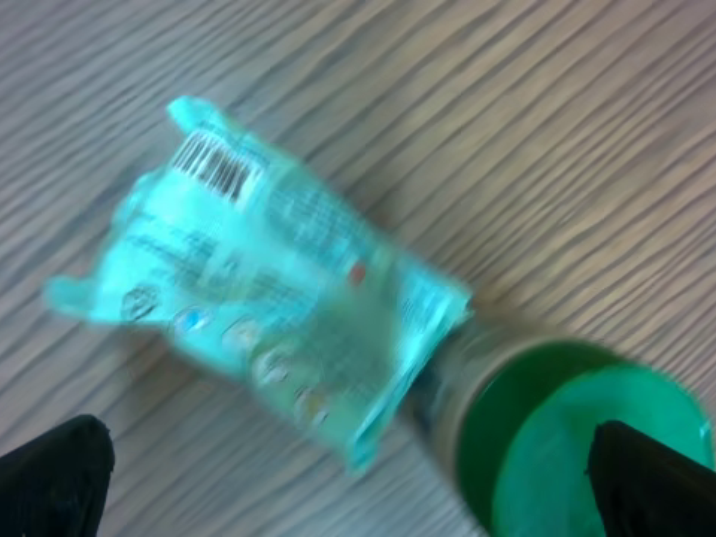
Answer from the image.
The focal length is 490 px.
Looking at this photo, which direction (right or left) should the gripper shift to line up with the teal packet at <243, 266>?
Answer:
left
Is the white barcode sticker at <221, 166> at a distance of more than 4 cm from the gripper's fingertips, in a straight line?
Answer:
Yes
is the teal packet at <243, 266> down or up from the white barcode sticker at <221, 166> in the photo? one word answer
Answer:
down
